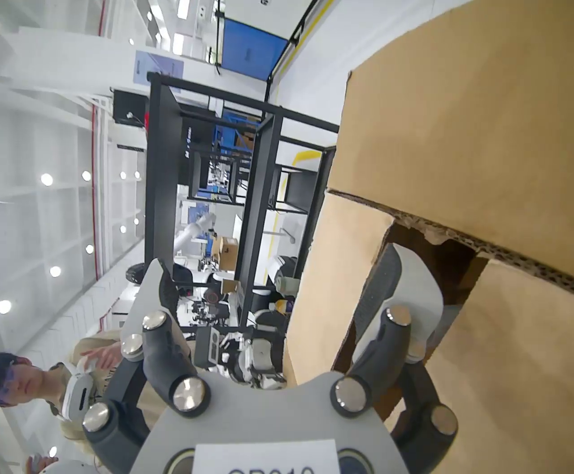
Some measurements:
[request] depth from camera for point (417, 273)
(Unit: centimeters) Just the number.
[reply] 7.8
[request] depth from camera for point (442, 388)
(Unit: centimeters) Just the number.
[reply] 10.7
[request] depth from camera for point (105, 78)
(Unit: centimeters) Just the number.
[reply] 249.0
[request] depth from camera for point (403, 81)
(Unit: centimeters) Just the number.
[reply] 13.3
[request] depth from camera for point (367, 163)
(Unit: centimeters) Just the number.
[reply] 17.6
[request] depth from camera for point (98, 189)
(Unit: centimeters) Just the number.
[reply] 481.9
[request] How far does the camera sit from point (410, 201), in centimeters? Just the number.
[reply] 13.6
